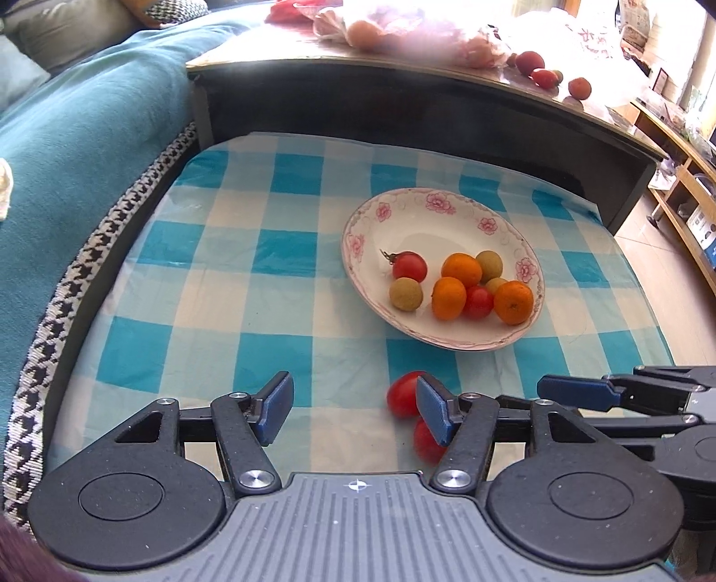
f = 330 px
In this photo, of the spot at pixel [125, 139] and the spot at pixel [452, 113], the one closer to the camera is the spot at pixel [125, 139].
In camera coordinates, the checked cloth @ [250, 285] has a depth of 26.6 centimetres.
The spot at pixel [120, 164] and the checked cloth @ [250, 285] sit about 17.6 centimetres from each other.
